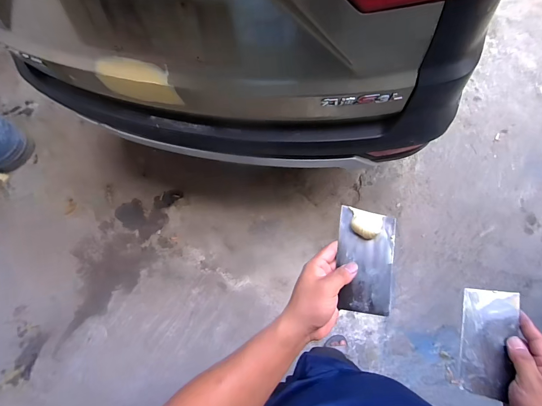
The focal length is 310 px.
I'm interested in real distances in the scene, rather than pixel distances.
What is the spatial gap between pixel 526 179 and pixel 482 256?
51.6 centimetres

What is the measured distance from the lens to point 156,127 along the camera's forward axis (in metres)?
1.042

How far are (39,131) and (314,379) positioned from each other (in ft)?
7.593

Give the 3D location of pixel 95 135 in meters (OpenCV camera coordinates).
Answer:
(-0.952, -0.371, 1.798)

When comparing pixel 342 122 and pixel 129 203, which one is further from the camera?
pixel 129 203

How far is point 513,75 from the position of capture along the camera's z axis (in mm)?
1737

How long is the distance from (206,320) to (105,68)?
3.401ft

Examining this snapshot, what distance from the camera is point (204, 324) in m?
1.395

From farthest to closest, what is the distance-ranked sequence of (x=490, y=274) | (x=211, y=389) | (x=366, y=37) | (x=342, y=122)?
(x=490, y=274), (x=342, y=122), (x=366, y=37), (x=211, y=389)

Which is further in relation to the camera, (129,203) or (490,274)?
(129,203)

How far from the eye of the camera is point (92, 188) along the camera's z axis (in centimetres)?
182.5

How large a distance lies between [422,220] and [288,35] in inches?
40.88

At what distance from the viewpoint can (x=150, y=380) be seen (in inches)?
50.52

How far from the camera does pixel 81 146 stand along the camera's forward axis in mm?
1807

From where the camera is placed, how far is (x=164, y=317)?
4.700ft

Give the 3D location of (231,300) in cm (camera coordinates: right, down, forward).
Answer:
(-17.6, 45.5, 146.2)

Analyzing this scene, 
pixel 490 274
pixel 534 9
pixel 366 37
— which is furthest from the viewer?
pixel 534 9

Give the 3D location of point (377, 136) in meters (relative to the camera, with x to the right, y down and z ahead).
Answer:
(0.316, -0.196, 0.895)

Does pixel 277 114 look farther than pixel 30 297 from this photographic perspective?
No

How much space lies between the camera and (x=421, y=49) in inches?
26.31

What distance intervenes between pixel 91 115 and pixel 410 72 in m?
1.070

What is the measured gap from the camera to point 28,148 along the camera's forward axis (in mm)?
2015

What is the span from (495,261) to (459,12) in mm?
1214
